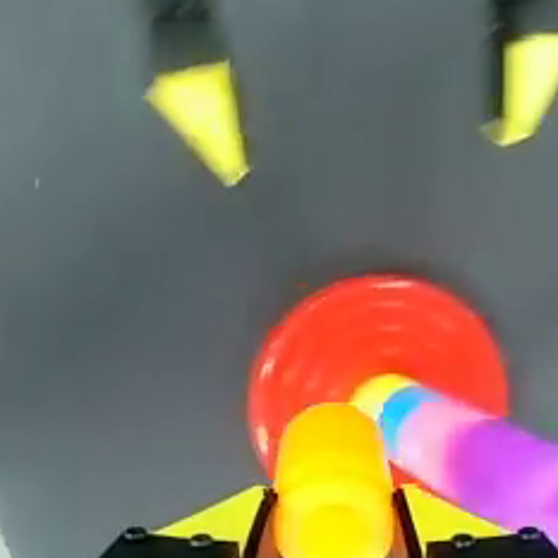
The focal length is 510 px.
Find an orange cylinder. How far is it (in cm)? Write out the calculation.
Position in the image: (331, 472)
Edges: (276, 493), (391, 493)
Size in the image = 391 - 276 = 115 px
True size ≈ 2.4 cm
Depth = focal length * true size / size in the image = 510 * 2.4 / 115 = 10.6 cm
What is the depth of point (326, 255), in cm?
33.7
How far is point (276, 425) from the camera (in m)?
0.305
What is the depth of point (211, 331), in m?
0.321
